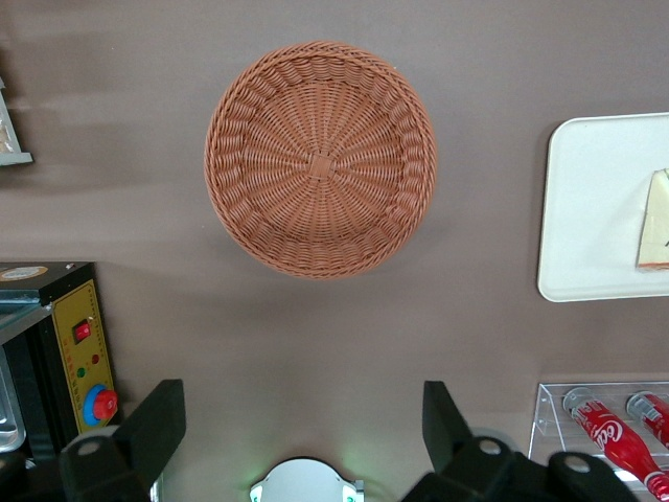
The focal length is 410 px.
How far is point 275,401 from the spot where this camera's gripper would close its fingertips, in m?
0.553

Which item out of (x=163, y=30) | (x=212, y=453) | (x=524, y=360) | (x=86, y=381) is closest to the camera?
(x=163, y=30)

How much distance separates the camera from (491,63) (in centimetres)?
52.7

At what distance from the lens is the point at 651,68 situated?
1.735 ft

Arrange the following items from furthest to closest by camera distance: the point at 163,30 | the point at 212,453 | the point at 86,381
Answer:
the point at 212,453
the point at 86,381
the point at 163,30

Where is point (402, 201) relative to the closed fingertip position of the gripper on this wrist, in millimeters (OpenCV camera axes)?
(100, -126, 382)

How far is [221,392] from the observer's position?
0.671 metres

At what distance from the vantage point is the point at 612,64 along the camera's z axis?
527 millimetres

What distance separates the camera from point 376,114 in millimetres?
529

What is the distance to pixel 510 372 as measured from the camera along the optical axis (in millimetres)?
660

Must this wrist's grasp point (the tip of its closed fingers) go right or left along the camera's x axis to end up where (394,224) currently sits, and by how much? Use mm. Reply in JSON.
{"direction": "right", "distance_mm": 90}

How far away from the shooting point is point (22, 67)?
1.738ft

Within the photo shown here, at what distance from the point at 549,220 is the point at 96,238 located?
2.177ft

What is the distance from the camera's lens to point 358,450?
2.309 ft

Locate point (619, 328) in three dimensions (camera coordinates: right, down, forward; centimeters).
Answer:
(44.6, 11.5, 63.7)

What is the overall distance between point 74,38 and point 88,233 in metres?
0.260

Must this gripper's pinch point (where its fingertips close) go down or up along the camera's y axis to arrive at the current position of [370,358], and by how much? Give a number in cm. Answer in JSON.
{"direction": "down", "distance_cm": 11.1}

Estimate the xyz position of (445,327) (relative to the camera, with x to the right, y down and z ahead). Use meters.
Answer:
(0.170, 0.112, 0.637)

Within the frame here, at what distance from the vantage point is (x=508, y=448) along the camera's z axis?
0.335 ft

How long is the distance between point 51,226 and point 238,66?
36.0cm

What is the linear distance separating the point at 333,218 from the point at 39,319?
38.7cm

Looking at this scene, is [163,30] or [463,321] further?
[463,321]

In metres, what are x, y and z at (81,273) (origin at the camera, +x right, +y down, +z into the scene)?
(-0.364, 0.024, 0.572)

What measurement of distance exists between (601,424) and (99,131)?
828 millimetres

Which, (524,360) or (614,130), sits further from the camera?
(524,360)

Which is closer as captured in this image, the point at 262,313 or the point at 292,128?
the point at 292,128

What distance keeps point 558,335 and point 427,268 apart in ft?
0.801
